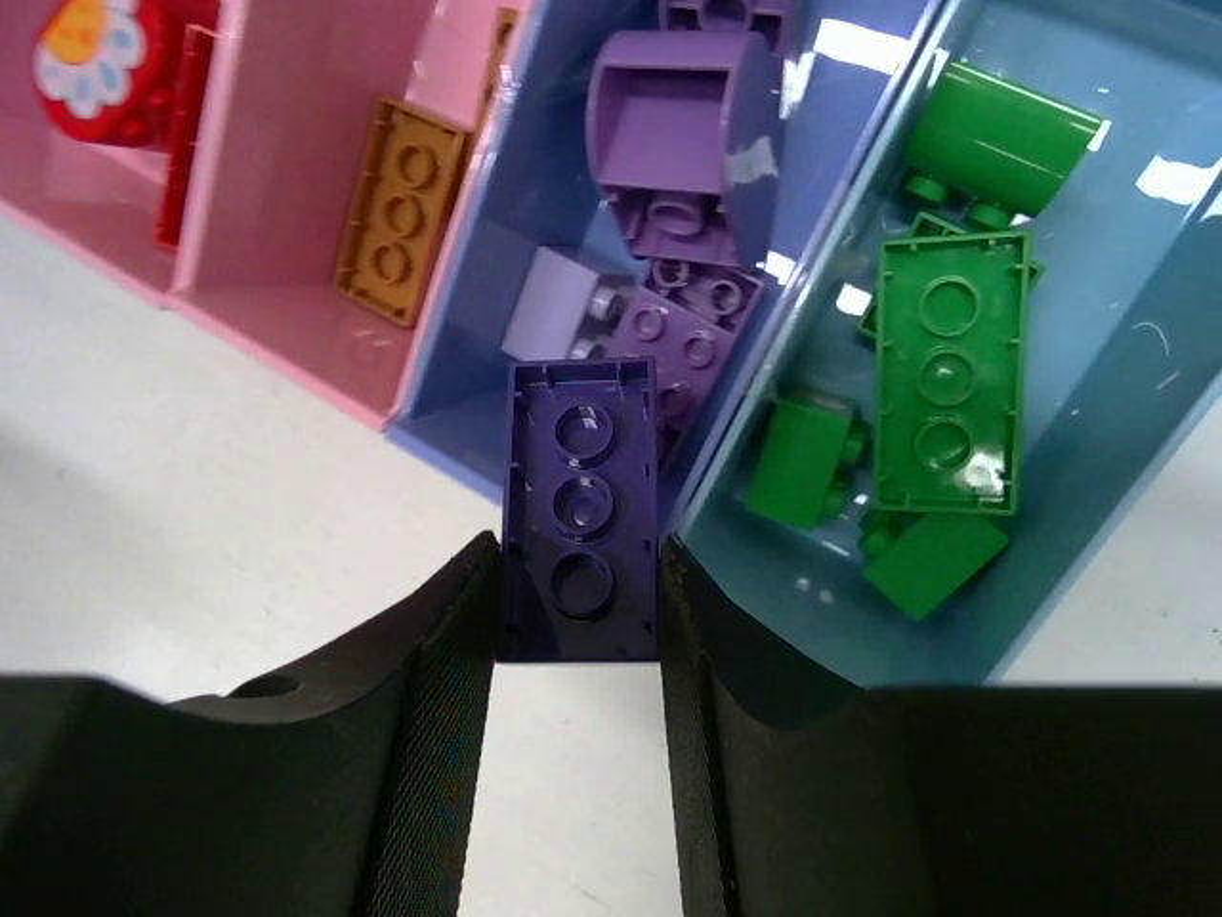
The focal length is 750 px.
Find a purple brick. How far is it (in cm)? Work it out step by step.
Location: (722, 295)
Edge pixels: (655, 260), (752, 309)
Size in the image = √((752 − 655)² + (309 − 260)²) = 109 px
Physical size ≈ 2.9 cm
Distance from the camera = focal length × physical size / size in the image = 750 × 2.9 / 109 = 20.0 cm
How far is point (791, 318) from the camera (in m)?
0.150
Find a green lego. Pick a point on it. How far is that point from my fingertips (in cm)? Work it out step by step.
Where the fingertips would meet: at (579, 553), depth ≈ 14.9 cm
Green lego: at (951, 291), depth ≈ 17.1 cm
Forward = object depth − fingertip depth = 17.1 − 14.9 = 2.2 cm
Right of the fingertips ≈ 8.4 cm
Down from the fingertips ≈ -5.7 cm
Total distance = √(forward² + right² + down²) = √(2.2² + 8.4² + (-5.7)²) = 10.4 cm
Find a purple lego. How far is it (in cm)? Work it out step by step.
Location: (579, 533)
Edge pixels: (578, 362), (578, 660)
Size in the image = 660 − 362 = 298 px
Physical size ≈ 6.1 cm
Distance from the camera = focal length × physical size / size in the image = 750 × 6.1 / 298 = 15.4 cm
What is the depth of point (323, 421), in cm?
28.7
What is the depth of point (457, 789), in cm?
10.5
